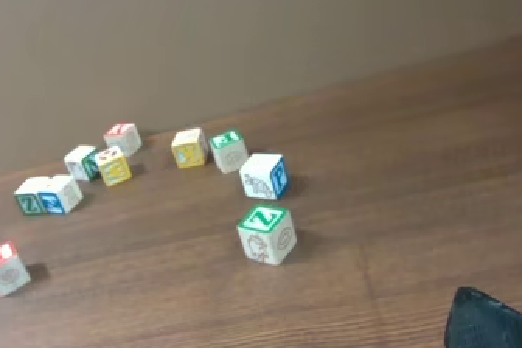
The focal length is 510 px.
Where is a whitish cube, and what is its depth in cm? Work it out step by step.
Location: (229, 145)
Edges: (223, 133), (236, 169)
Size in the image = sqrt((236 - 223)^2 + (169 - 133)^2) = 38 px
True size: about 3.9 cm
Distance from the camera = focal length * true size / size in the image = 510 * 3.9 / 38 = 52.3 cm
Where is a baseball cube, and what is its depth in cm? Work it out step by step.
Location: (266, 230)
Edges: (267, 205), (267, 263)
Size in the image = 263 - 205 = 58 px
True size: about 4.2 cm
Distance from the camera = focal length * true size / size in the image = 510 * 4.2 / 58 = 36.9 cm
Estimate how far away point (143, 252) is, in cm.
43.2
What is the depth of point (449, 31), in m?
0.590
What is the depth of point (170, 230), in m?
0.452
